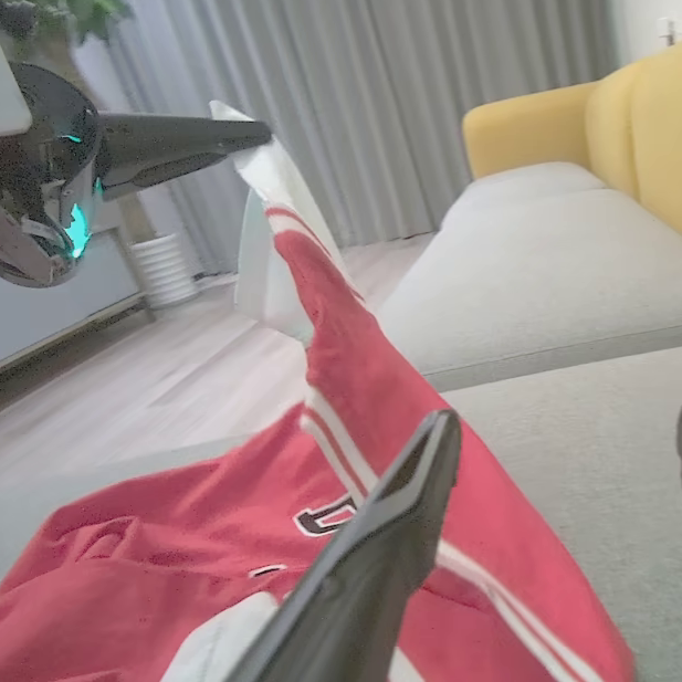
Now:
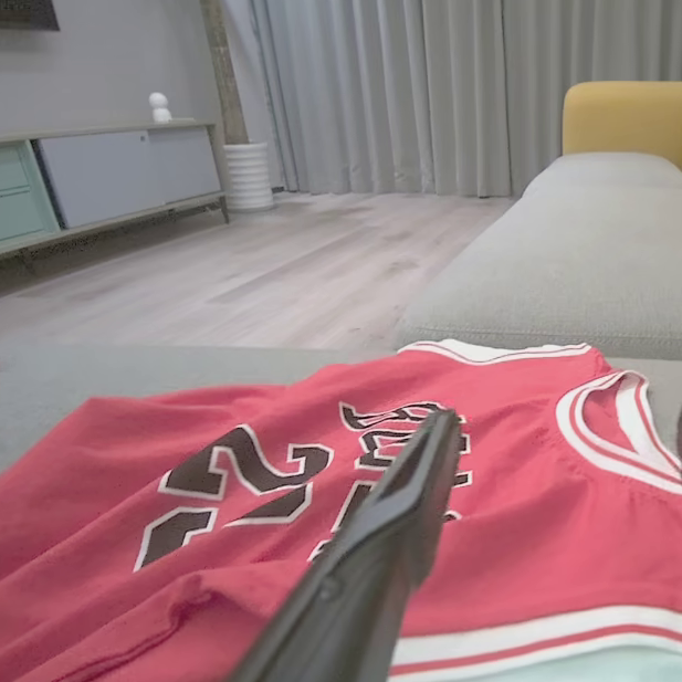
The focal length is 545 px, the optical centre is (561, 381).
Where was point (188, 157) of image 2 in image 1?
[97, 265]
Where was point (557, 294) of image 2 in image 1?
[482, 322]
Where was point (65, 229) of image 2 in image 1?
out of view
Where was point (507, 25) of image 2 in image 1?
[391, 67]
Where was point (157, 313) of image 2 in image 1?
[99, 430]
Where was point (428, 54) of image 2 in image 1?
[319, 111]
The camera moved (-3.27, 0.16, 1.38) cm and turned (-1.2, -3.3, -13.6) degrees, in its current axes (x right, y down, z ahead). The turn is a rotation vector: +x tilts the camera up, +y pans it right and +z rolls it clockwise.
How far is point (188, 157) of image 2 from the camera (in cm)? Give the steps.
Same point in image 1: (97, 265)
Lens distortion: too large to triangulate
Estimated depth ~ 250.3 cm
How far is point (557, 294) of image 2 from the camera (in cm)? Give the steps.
Same point in image 1: (482, 322)
Lens distortion: small
Without the rotation = (482, 322) rotated by (1.2, 3.3, 13.6) degrees = (531, 298)
Parallax in x = 531 - 557 = -26 px
Pixels from centre = 531 - 561 = -30 px
Depth = (focal length * move right - pixels from centre * move ahead) / parallax = (545 * (-3.27) - (-30) * 1.38) / (-26) = (-1782.15 - (-41.4)) / (-26) = -1740.75 / (-26) = 67.0 cm
